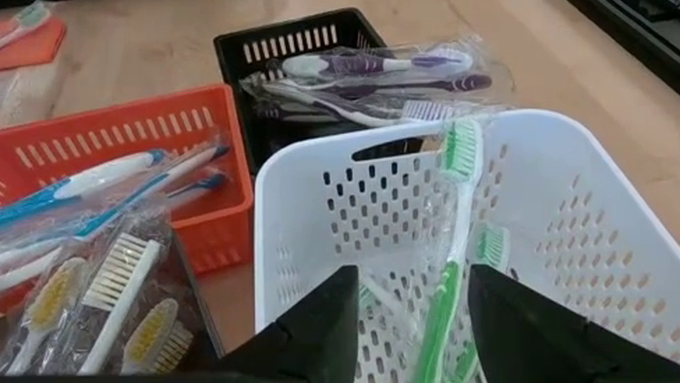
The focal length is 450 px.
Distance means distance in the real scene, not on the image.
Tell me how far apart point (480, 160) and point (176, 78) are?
12.02 inches

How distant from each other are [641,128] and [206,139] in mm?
306

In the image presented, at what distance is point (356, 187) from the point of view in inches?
8.74

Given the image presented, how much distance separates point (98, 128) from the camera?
0.944 ft

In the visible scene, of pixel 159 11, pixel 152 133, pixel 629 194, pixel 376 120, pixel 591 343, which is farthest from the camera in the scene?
pixel 159 11

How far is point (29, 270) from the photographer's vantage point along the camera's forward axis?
18.3 cm

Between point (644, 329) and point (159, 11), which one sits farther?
point (159, 11)

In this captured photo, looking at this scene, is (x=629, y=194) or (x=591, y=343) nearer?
(x=591, y=343)

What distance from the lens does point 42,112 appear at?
0.387m

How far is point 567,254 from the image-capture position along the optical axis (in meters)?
0.209

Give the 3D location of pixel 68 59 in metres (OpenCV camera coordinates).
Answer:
(-0.254, -0.124, 0.441)

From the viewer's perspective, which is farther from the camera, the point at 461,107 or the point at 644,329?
the point at 461,107

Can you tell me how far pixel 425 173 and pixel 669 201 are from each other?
6.72 inches

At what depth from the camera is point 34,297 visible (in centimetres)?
18.2

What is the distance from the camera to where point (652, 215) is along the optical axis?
15.9 centimetres

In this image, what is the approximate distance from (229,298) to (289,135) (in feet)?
0.446

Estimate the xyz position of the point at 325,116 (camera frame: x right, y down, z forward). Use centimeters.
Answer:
(-0.9, -5.0, 30.4)

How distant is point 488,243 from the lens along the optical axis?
0.238m

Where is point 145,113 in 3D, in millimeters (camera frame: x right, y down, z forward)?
(-120, -48, 289)

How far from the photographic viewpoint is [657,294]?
15.7 centimetres

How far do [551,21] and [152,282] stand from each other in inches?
16.45

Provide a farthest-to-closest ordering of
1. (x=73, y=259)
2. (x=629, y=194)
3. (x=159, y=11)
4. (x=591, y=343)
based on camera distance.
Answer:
(x=159, y=11) → (x=73, y=259) → (x=629, y=194) → (x=591, y=343)

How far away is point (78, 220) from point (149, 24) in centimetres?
32.9
